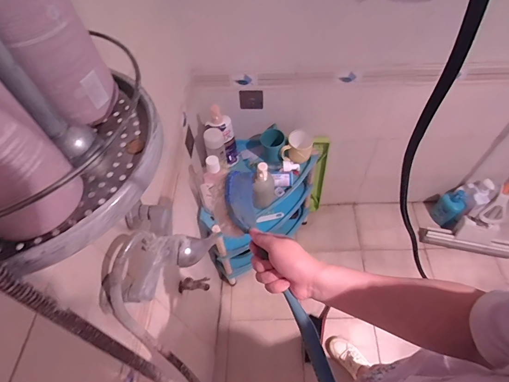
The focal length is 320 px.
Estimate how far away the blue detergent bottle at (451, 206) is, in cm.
150.5
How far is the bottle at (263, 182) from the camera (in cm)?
101.4
